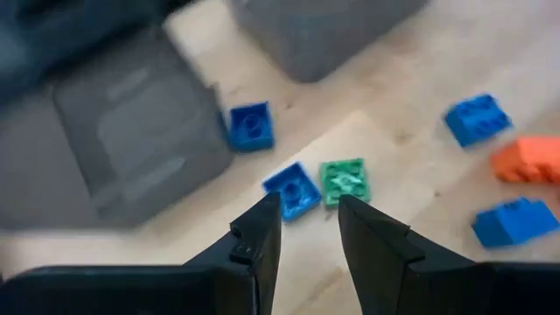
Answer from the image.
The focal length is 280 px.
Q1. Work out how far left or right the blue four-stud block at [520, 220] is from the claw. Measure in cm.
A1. Estimate: 14.1 centimeters right.

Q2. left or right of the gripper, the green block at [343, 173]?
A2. The green block at [343, 173]? right.

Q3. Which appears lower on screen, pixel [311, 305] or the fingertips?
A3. Pixel [311, 305] is lower in the picture.

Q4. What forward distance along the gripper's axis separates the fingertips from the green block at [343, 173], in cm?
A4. Estimated 9.8 centimeters.

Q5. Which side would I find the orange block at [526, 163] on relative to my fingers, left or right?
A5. Right for the orange block at [526, 163].

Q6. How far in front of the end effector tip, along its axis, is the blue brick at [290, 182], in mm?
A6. It's 94 millimeters.

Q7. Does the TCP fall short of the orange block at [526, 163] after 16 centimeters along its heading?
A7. No.

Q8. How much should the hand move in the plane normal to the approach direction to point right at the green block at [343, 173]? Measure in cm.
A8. Go 3.5 centimeters right and 2.5 centimeters down.

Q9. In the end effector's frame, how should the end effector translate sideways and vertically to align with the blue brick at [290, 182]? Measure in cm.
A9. Go 0.4 centimeters left and 3.1 centimeters down.

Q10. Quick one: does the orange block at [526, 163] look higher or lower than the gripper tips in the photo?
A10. The orange block at [526, 163] is higher in the photo.

